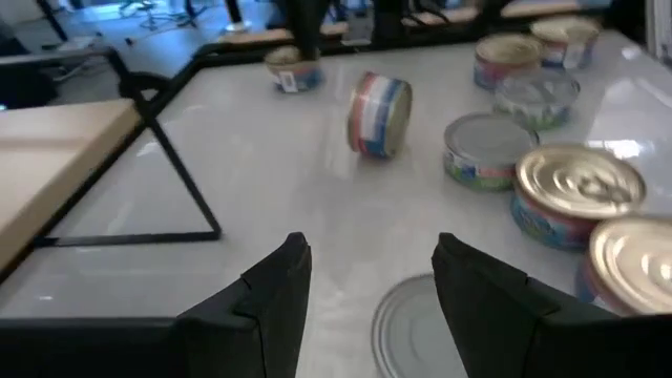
[request] From the tips of the fingers, how far forward along the approach axis is the silver-lidded tin at [414, 331], in cm?
[reply] 9.6 cm ahead.
[request] In the wrist view, how should the gripper be shifted to sit in line with the silver-lidded tin at [414, 331], in cm?
[reply] Roughly 4.2 cm to the right and 11.9 cm down.
